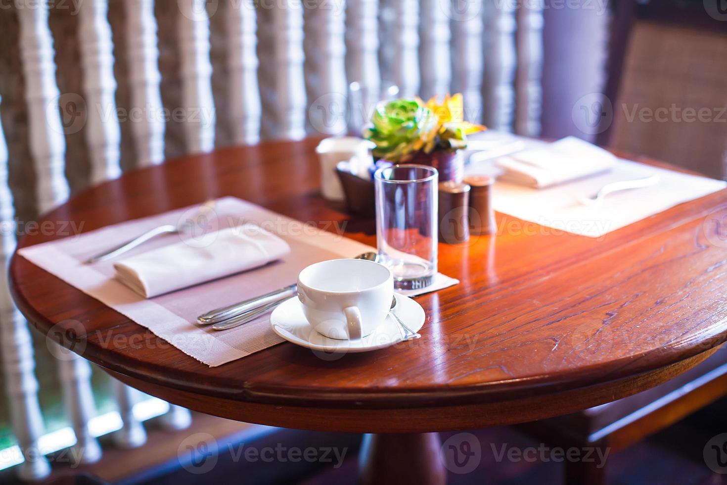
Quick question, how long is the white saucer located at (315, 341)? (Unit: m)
0.136 meters
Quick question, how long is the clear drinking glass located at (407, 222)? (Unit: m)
0.124 meters
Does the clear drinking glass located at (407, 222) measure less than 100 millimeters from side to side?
Yes
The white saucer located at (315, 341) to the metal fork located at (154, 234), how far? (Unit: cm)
36.3 centimeters
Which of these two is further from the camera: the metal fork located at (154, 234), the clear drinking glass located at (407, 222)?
The metal fork
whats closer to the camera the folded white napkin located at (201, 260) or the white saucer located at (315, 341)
The white saucer
